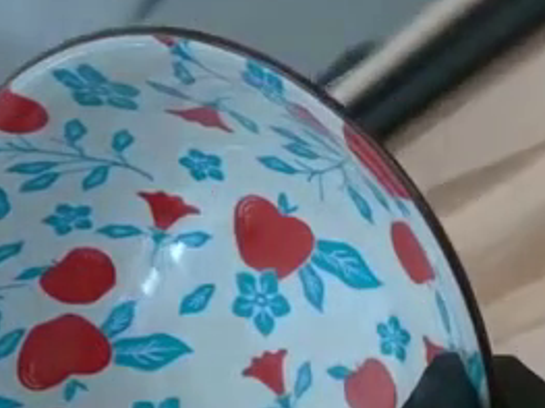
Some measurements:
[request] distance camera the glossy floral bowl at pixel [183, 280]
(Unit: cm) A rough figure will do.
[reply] 17 centimeters
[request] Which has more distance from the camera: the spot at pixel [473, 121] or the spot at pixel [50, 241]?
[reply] the spot at pixel [473, 121]
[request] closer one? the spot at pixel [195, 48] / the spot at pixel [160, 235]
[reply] the spot at pixel [195, 48]
